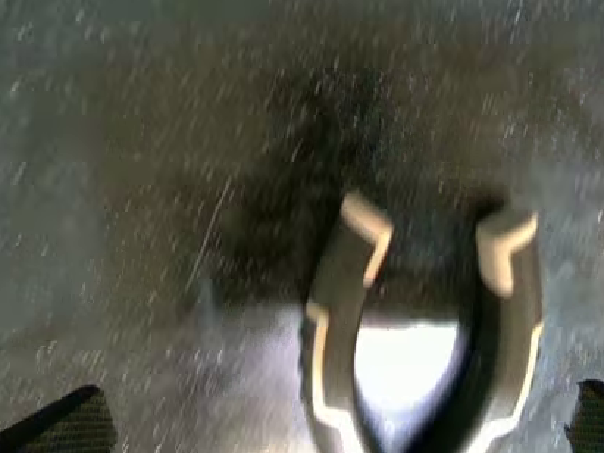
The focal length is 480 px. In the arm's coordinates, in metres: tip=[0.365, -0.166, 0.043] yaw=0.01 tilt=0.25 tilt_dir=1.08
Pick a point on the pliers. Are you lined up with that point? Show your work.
Pliers: pixel (478, 415)
Going straight down, the gripper lands at: (327, 376)
Error right in the picture ~ 0.037 m
Error up in the picture ~ -0.012 m
Picture right, in the arm's axes = (cos(yaw), sin(yaw)) = (cos(0.01), sin(0.01)) = (1.000, 0.010)
Picture up, in the arm's axes = (-sin(yaw), cos(yaw)) = (-0.010, 1.000)
Move = error right * picture right + error up * picture up = 0.037 * (1.000, 0.010) + (-0.012) * (-0.010, 1.000) = (0.037, -0.012) m
Target = tip + move = (0.365, -0.166) + (0.037, -0.012) = (0.402, -0.178) m
Length of the move = sqrt(0.037**2 + (-0.012)**2) = 0.039 m
Lined up (within 0.02 m)? 0.039 >= 0.02, so no
